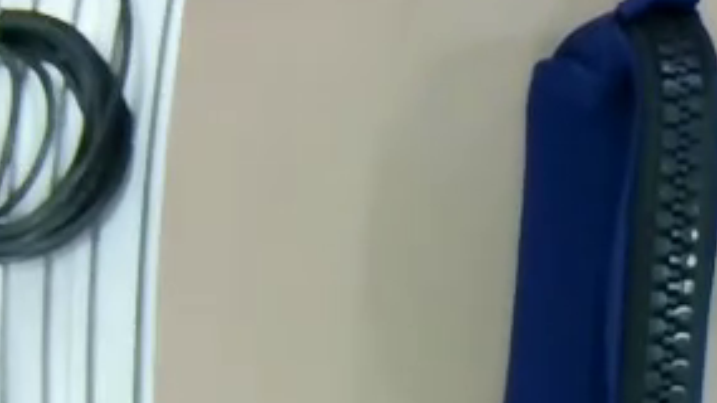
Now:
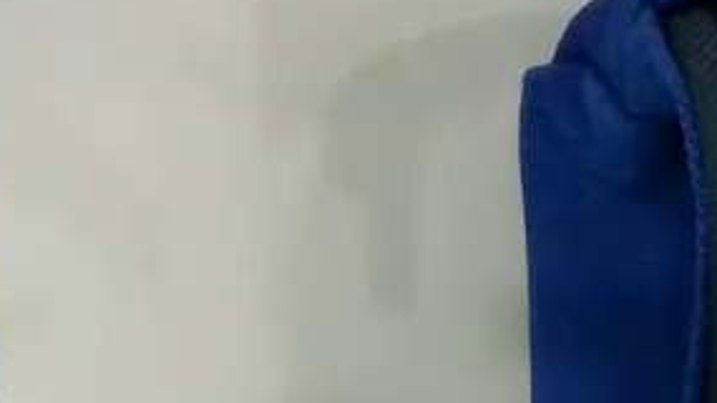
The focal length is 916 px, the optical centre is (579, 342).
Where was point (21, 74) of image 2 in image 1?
[225, 22]
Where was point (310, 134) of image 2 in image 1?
[410, 81]
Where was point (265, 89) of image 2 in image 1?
[387, 53]
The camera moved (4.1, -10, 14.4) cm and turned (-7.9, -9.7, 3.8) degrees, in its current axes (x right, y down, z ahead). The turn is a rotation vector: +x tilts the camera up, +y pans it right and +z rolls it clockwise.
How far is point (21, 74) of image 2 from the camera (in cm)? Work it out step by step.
In image 1: (225, 22)
Lens distortion: too large to triangulate
Depth ≈ 18.7 cm
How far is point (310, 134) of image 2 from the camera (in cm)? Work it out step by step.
In image 1: (410, 81)
Lens distortion: too large to triangulate
Depth ≈ 18.7 cm
